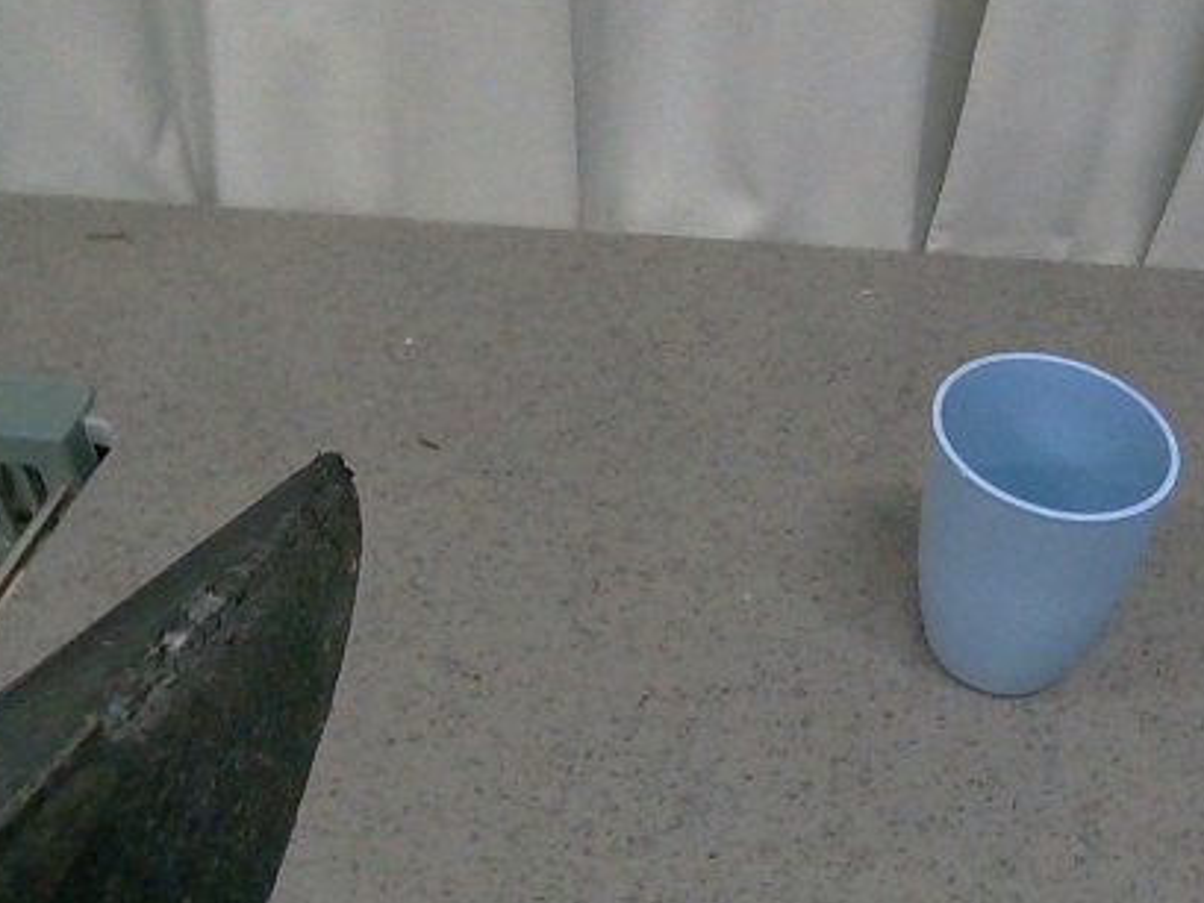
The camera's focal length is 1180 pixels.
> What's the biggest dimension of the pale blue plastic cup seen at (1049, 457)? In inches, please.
Approximately 4.6 in.
